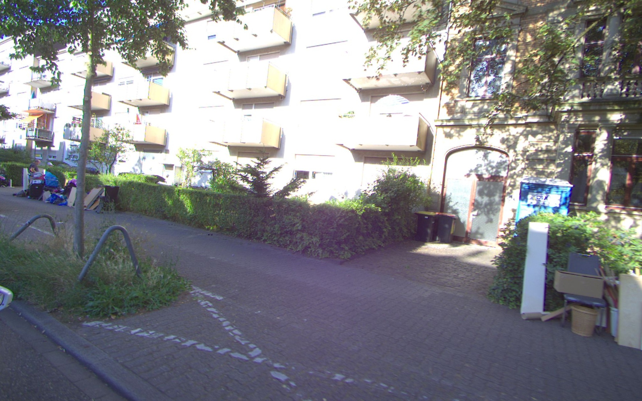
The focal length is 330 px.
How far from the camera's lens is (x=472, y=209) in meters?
12.9

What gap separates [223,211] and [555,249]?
775 centimetres

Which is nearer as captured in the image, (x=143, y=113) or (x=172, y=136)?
(x=172, y=136)

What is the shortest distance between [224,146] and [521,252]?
57.6ft

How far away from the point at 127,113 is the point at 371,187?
21341 millimetres

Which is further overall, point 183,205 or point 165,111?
point 165,111

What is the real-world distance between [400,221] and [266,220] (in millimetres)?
4642

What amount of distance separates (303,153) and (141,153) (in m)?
14.8

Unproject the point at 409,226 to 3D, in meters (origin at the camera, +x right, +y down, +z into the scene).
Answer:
(3.20, 0.61, 12.09)

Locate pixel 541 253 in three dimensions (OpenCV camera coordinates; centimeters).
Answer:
(351, 68, 528)

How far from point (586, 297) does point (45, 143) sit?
146ft

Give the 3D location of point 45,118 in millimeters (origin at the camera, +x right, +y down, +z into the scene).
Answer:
(-28461, -8966, 33924)

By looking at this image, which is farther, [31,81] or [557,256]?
[31,81]

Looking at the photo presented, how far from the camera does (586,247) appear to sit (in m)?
5.85

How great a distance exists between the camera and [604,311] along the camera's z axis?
4687 mm

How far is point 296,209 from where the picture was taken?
26.1 ft

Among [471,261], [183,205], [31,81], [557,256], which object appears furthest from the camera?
[31,81]

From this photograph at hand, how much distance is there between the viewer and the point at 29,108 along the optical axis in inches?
1287

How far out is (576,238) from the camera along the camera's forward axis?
5411 millimetres

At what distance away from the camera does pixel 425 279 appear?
257 inches

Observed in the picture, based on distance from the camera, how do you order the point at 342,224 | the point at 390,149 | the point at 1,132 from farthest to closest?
the point at 1,132, the point at 390,149, the point at 342,224

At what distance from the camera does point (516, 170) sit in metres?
11.9

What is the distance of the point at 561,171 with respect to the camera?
33.3 ft
